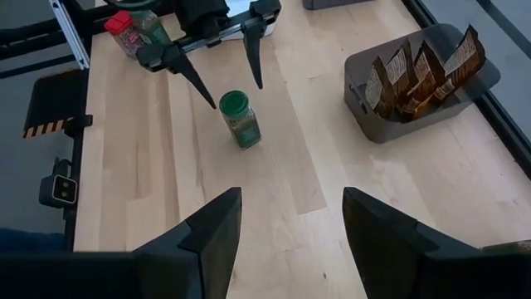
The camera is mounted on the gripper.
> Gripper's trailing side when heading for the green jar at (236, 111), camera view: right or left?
Right
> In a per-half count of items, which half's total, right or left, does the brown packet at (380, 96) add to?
Right
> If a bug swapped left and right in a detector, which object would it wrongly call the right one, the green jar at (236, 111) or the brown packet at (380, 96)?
The green jar
